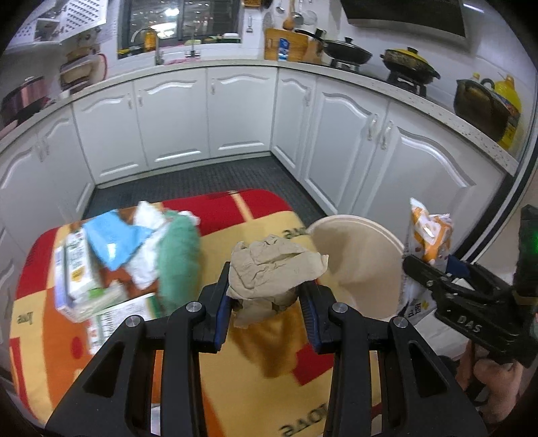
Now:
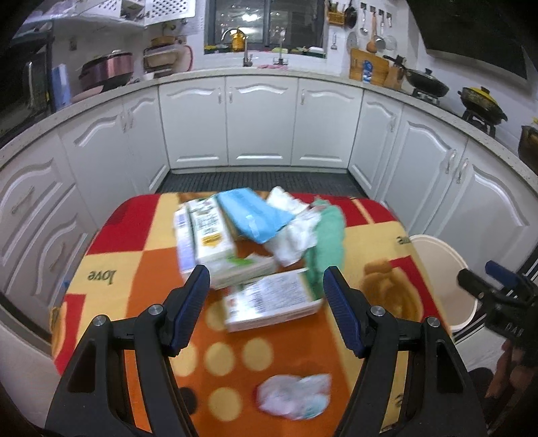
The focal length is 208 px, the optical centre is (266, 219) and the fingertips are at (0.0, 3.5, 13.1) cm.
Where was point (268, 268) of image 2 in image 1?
[117, 296]
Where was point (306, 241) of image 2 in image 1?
[153, 261]
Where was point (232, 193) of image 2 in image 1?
[96, 220]
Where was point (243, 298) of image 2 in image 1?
[100, 329]
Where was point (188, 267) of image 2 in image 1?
[61, 303]
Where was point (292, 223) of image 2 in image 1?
[145, 242]
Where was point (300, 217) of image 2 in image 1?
[155, 233]
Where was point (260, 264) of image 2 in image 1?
[110, 294]
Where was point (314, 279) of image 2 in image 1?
[160, 304]
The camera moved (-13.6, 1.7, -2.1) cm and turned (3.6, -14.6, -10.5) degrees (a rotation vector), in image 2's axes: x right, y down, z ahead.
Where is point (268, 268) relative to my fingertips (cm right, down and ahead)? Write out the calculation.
Match in image 1: (117, 296)
Lens distortion: too large to triangulate
Estimated depth ≈ 23.1 cm
Right of the camera = (x − centre x) × depth / focal length = (268 − 266) × 23.1 / 208 = 0.2 cm
Down from the camera = (y − centre y) × depth / focal length = (268 − 219) × 23.1 / 208 = 5.4 cm
From the fingertips = (right, down, depth) − fingertips = (0.2, 5.4, 23.1) − (0.0, 3.5, 13.1) = (0.2, 1.9, 10.0) cm
Would closing now pinch that exact spot? no
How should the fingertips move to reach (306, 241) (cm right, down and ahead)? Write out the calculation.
Match in image 1: (153, 261)
Lens distortion: too large to triangulate
Estimated depth ≈ 26.2 cm
Right of the camera = (x − centre x) × depth / focal length = (306 − 266) × 26.2 / 208 = 5.0 cm
Down from the camera = (y − centre y) × depth / focal length = (241 − 219) × 26.2 / 208 = 2.8 cm
From the fingertips = (right, down, depth) − fingertips = (5.0, 2.8, 26.2) − (0.0, 3.5, 13.1) = (5.0, -0.7, 13.1) cm
Would closing now pinch that exact spot? no
